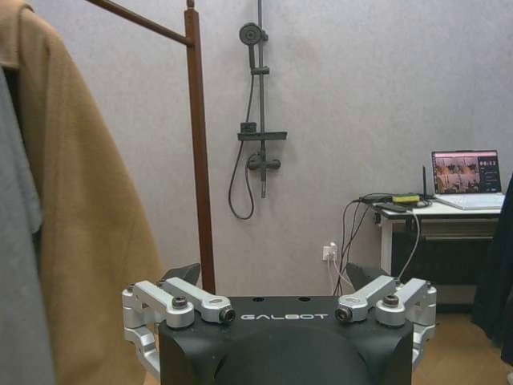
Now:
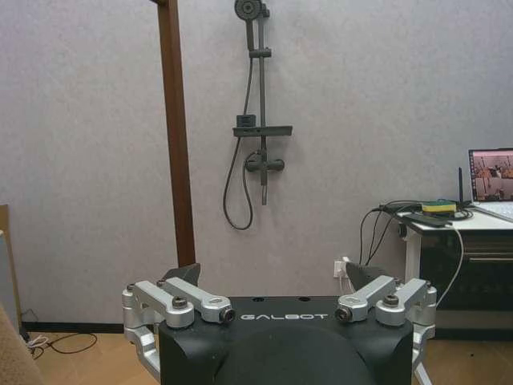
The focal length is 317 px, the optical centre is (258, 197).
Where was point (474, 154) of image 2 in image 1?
[436, 155]
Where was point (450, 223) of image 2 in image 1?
[411, 209]
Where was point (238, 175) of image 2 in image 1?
[241, 173]
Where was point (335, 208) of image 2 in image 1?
[323, 200]
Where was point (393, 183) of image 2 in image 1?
[372, 179]
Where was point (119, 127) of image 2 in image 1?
[139, 132]
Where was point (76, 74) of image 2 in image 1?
[104, 87]
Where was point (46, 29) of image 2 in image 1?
[78, 49]
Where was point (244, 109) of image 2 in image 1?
[247, 117]
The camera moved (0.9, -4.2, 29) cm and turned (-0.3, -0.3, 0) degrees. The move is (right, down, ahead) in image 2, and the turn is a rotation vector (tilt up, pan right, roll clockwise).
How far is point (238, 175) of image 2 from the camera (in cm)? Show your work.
In image 1: (241, 173)
Lens distortion: small
Corrected for the turn = (241, 173) rotated by (0.3, 0.3, 0) degrees = (243, 171)
Shift in x = 243 - 238 = 5 px, too small to triangulate
Estimated depth: about 161.0 cm
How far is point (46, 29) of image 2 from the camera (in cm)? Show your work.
In image 1: (78, 49)
Lens distortion: small
Corrected for the turn = (78, 49) rotated by (0.3, 0.3, 0) degrees = (80, 47)
Shift in x = 80 - 46 = 34 px
Pixels from centre = 80 - 258 = -178 px
Depth = (focal length * move right - pixels from centre * move ahead) / shift = (317 * 0.9 - (-178) * 29) / 34 = (285.3 - (-5162)) / 34 = 5447.3 / 34 = 160.2 cm
